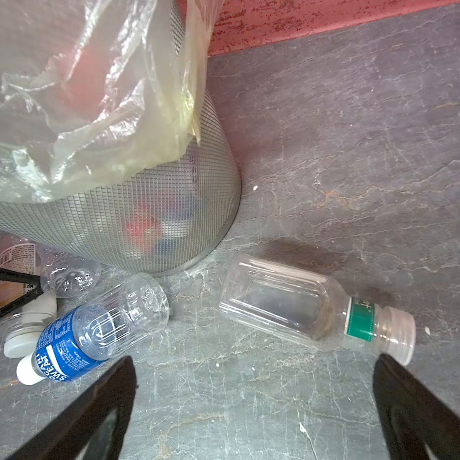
Is the small Pocari Sweat bottle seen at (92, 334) narrow enough for the robot's fingers, which open to 80 mm? Format: JSON
Answer: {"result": true}
What is the camera-frame offset (left/right, up/down, forward/back) of the small Pocari Sweat bottle seen at (92, 334) relative to the blue label seen at (62, 361)? [mm] Positive means right and up and forward. Format: JSON
Answer: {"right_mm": 29, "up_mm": 25, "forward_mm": 2}
